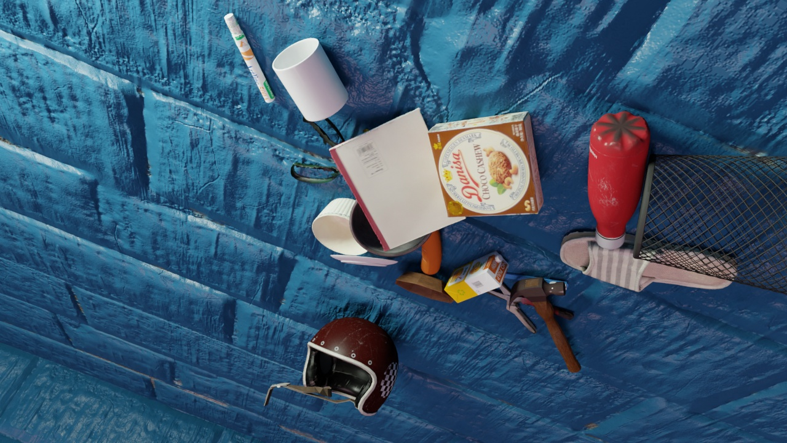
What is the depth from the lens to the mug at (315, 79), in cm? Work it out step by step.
Edge pixels: (290, 45), (331, 116)
Real size across the line of sight ≈ 11.9 cm
Size in pixels = √((331 − 290)² + (116 − 45)²) = 82 px
Focal length ≈ 560 px
Distance = focal length × real size / size in pixels = 560 × 11.9 / 82 = 81.3 cm
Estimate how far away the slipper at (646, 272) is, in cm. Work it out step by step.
Edge pixels: (563, 237), (724, 287)
Real size across the line of sight ≈ 27.9 cm
Size in pixels = √((724 − 563)² + (287 − 237)²) = 169 px
Distance = focal length × real size / size in pixels = 560 × 27.9 / 169 = 92.4 cm
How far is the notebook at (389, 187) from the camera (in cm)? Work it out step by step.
Edge pixels: (374, 128), (420, 237)
Real size across the line of sight ≈ 18.9 cm
Size in pixels = √((420 − 374)² + (237 − 128)²) = 118 px
Distance = focal length × real size / size in pixels = 560 × 18.9 / 118 = 89.7 cm
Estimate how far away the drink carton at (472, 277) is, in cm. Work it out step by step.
Edge pixels: (445, 291), (508, 263)
Real size across the line of sight ≈ 13.0 cm
Size in pixels = √((508 − 445)² + (291 − 263)²) = 69 px
Distance = focal length × real size / size in pixels = 560 × 13.0 / 69 = 105.5 cm
